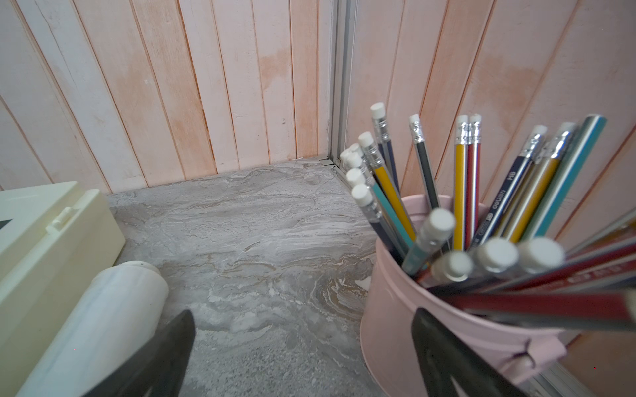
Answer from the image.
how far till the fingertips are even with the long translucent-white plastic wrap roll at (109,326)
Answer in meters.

0.052 metres

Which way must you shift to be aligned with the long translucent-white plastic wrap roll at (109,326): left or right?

left

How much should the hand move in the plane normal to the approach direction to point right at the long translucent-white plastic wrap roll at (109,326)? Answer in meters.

left 0.158 metres, down 0.080 metres

